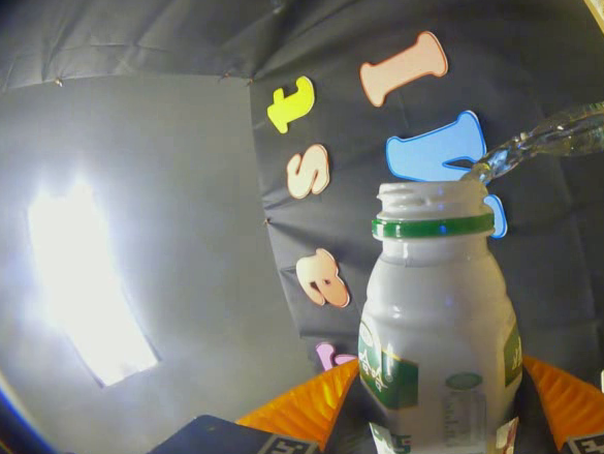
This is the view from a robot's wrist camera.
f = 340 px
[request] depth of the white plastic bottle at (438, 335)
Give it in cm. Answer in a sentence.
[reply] Looking through the camera, the white plastic bottle at (438, 335) is about 8.2 cm away.
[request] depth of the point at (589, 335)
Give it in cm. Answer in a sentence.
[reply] Looking through the camera, the point at (589, 335) is about 54.8 cm away.
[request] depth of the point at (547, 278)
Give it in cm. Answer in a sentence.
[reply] Looking through the camera, the point at (547, 278) is about 62.4 cm away.
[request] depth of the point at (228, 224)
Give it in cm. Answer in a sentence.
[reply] Looking through the camera, the point at (228, 224) is about 145.5 cm away.
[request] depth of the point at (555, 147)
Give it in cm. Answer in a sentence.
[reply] Looking through the camera, the point at (555, 147) is about 28.1 cm away.
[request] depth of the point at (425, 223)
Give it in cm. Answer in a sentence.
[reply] Looking through the camera, the point at (425, 223) is about 8.5 cm away.
